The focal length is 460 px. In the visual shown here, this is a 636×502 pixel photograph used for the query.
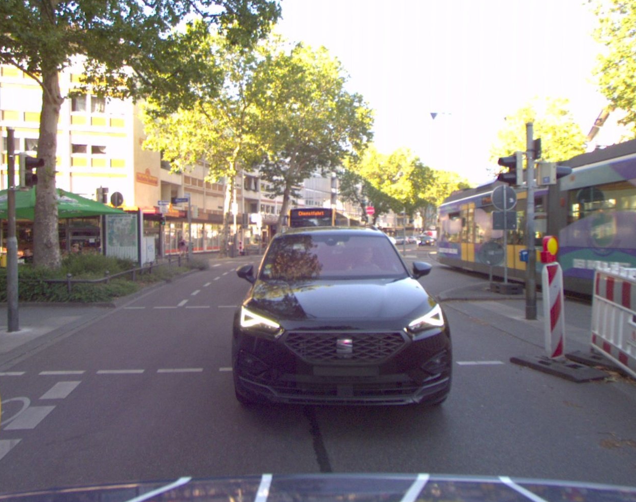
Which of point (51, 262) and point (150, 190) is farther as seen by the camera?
point (150, 190)

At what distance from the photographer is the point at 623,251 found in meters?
9.19

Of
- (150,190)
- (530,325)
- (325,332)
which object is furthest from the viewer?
(150,190)

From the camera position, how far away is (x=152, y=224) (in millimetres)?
35780

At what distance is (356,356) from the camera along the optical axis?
3287 millimetres

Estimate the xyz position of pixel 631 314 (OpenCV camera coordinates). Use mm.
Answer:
(2847, 584, 4658)

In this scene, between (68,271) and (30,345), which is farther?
(68,271)

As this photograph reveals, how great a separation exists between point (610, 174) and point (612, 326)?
5483 millimetres

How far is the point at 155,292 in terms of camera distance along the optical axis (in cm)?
1303

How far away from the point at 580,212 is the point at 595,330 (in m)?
5.84

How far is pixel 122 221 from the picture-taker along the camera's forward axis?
15.8 meters

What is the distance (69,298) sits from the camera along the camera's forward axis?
31.7ft

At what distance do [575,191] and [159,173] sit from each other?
30.8 metres

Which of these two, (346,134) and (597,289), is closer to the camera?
(597,289)

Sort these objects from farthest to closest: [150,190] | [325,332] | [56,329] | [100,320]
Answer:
[150,190]
[100,320]
[56,329]
[325,332]

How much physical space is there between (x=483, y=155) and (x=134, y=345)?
64004mm

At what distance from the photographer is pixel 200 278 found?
55.2 feet

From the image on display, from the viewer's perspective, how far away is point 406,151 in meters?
79.6

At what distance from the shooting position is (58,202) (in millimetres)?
11108

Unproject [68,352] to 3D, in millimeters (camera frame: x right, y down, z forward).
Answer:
(-3768, 1514, 6548)

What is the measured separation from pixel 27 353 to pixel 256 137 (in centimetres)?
2754

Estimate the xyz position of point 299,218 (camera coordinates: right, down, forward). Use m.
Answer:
(-1.19, -1.77, 24.48)

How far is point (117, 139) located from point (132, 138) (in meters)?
1.05
